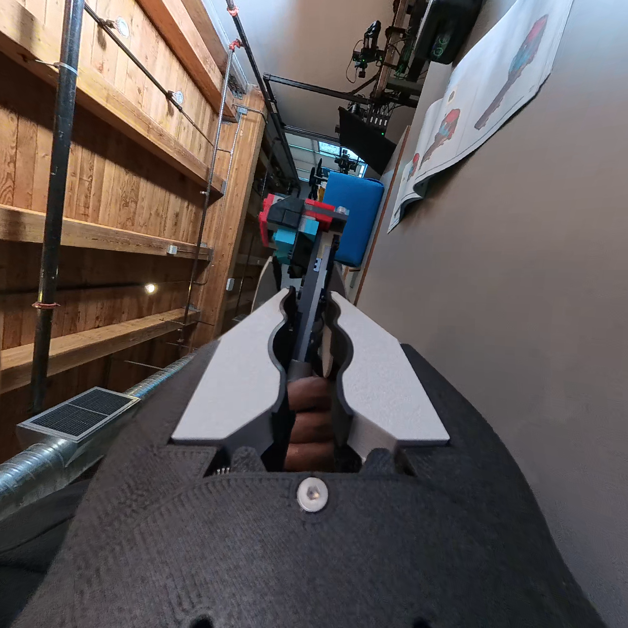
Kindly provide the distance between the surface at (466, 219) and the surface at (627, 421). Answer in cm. About 17.3 cm.
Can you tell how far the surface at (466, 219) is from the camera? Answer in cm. It's roughly 20.8 cm from the lens.
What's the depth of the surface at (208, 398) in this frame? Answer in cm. Depth: 7.3 cm.
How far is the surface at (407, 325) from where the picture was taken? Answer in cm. I'd estimate 27.2 cm.
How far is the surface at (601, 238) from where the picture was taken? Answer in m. The camera is 0.096 m from the surface at (601, 238).
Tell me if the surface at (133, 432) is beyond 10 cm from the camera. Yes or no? No.
